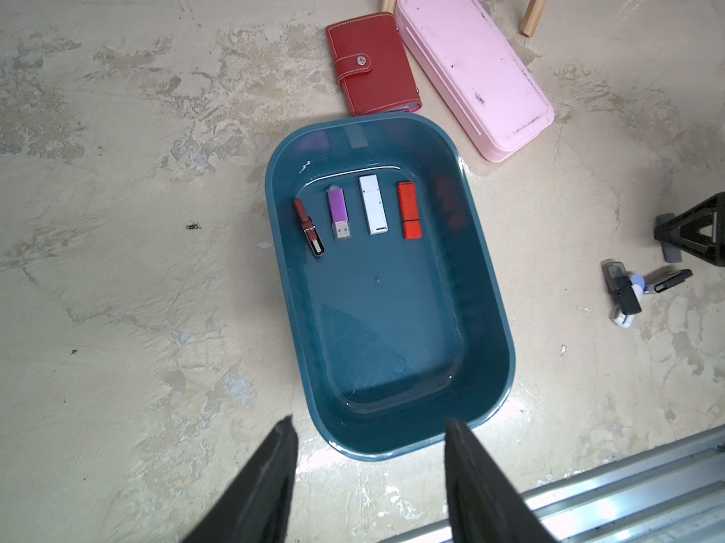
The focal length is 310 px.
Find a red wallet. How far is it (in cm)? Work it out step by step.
Position in the image: (370, 63)
Edge pixels: (338, 79), (406, 57)
Apparent size = √((406 − 338)² + (79 − 57)²) = 71 px
Actual size ≈ 7.6 cm
Distance = focal length × actual size / apparent size = 310 × 7.6 / 71 = 33.2 cm
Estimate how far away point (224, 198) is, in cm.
29.0
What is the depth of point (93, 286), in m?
0.26
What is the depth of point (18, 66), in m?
0.28
